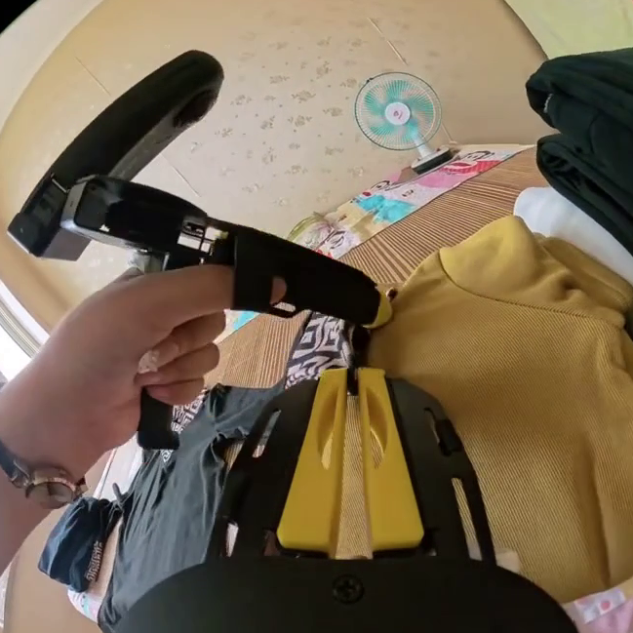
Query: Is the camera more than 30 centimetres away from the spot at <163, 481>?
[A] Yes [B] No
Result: [A]
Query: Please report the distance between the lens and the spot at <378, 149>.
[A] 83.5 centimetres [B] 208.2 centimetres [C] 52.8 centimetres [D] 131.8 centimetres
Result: [D]
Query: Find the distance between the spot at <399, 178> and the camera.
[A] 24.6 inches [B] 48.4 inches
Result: [B]
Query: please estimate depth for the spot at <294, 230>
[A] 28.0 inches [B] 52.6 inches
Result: [B]
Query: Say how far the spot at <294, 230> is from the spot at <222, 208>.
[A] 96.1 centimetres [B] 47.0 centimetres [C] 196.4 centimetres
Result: [B]
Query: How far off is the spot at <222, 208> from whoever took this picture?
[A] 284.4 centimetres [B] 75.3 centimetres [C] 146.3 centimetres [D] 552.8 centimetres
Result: [C]
